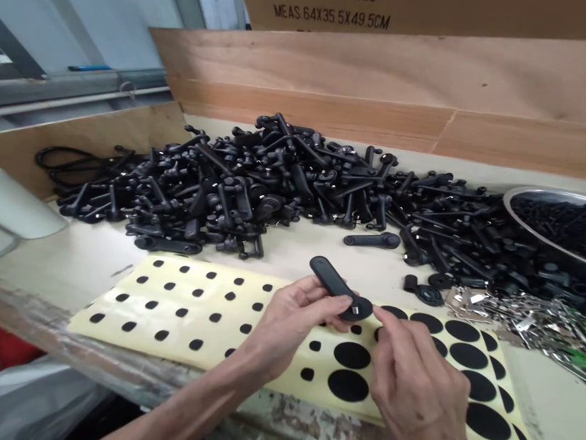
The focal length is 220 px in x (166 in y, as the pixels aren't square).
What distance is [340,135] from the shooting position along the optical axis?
0.504 meters

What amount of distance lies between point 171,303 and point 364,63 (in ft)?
1.988

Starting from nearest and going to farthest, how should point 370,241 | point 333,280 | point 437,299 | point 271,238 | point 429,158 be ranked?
point 333,280 < point 437,299 < point 370,241 < point 271,238 < point 429,158

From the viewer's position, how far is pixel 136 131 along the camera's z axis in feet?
1.879

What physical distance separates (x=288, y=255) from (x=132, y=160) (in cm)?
51.0

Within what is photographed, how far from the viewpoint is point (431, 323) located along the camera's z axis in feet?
0.899

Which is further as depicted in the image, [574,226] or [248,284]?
[574,226]

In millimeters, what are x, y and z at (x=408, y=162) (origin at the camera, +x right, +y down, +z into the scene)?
(275, -181, 487)

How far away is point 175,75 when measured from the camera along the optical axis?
0.555 metres

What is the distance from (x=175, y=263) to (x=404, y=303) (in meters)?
0.341

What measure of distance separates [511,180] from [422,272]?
0.380 m

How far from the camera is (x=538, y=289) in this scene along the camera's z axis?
0.942 ft

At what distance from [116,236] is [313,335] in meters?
0.395

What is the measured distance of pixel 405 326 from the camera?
0.683 ft

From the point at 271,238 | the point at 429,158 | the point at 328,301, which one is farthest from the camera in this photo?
the point at 429,158

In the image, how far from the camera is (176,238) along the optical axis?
1.253 ft

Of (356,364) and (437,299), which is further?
(437,299)

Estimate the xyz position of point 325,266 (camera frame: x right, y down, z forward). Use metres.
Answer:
(0.040, 0.073, 0.264)

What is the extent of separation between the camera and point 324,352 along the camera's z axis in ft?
0.843

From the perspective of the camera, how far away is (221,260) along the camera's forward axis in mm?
375

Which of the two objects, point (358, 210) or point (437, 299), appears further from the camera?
point (358, 210)

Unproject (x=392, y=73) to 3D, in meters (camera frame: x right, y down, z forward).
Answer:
(0.186, -0.360, 0.369)

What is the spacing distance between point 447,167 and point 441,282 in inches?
13.35
